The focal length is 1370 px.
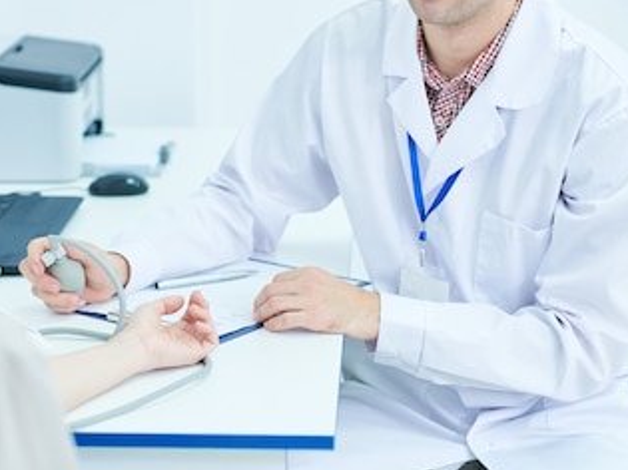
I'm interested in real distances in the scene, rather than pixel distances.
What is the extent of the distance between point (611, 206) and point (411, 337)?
11.3 inches

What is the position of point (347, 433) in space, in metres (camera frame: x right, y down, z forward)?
(0.04, 0.25, 1.75)

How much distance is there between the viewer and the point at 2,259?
71.5 inches

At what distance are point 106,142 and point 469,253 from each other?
3.05ft

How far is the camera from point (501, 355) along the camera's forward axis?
1.65 metres

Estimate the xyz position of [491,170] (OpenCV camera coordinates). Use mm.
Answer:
(228, -84, 1764)

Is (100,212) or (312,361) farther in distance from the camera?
(100,212)

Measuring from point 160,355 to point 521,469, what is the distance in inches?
18.7

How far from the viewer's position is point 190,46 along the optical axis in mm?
2784

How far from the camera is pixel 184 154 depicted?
2506 millimetres

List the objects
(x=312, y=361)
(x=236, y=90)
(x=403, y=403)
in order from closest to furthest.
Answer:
(x=312, y=361) → (x=403, y=403) → (x=236, y=90)

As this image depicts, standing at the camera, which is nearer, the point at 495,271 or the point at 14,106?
the point at 495,271

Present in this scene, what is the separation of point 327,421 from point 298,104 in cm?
69

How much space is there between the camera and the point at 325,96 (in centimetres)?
190

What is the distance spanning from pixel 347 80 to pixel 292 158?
15 cm

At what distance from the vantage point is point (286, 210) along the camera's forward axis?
77.8 inches

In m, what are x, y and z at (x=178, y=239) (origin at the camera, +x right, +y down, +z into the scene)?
(-0.18, 0.01, 1.83)

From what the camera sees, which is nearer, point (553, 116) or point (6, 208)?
point (553, 116)

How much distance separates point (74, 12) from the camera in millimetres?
2778

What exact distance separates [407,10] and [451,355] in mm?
516

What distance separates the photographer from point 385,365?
1853 millimetres

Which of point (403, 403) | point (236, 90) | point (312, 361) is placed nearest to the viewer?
point (312, 361)

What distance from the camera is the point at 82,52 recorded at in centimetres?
245
